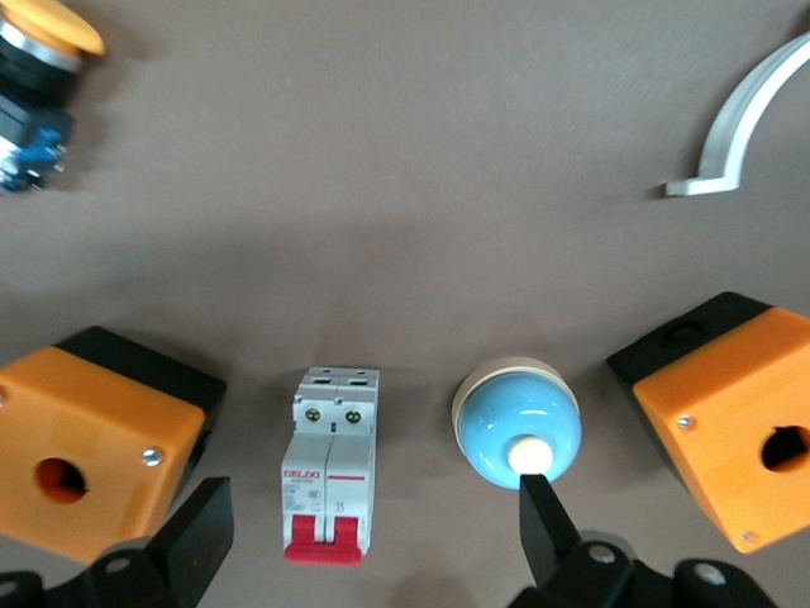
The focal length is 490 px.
| distance, fingertips to the blue dome button at pixel 518,423 | 0.084 meters |
| range to the circuit breaker at pixel 329,459 | 0.200 meters |
| the circuit breaker at pixel 329,459 lateral side | Left |
